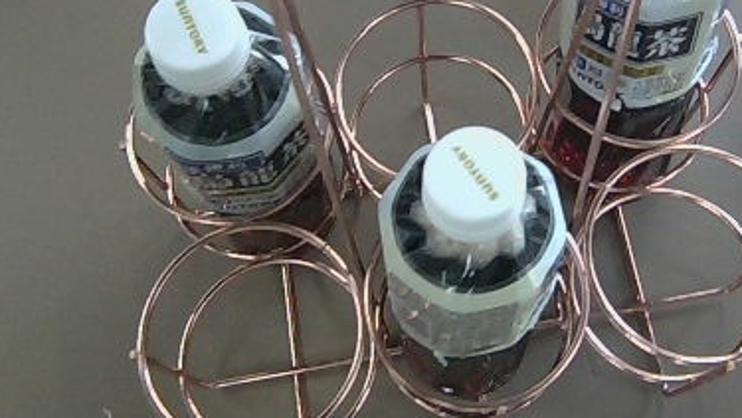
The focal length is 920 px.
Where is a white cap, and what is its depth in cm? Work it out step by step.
Position in the image: (196, 30)
Edges: (152, 63), (243, 18)
Size in the image = √((243 - 152)² + (63 - 18)²) = 102 px
Physical size ≈ 3.1 cm
Distance = focal length · physical size / size in the image = 920 · 3.1 / 102 = 28.0 cm
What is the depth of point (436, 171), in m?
0.268
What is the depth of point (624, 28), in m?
0.290
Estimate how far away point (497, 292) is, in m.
0.300
